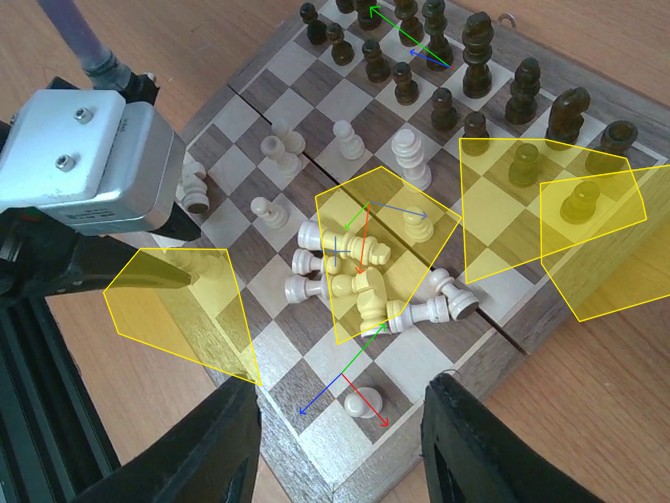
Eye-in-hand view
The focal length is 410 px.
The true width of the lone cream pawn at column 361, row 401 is 2.1 centimeters.
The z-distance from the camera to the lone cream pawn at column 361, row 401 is 21.2 centimeters.
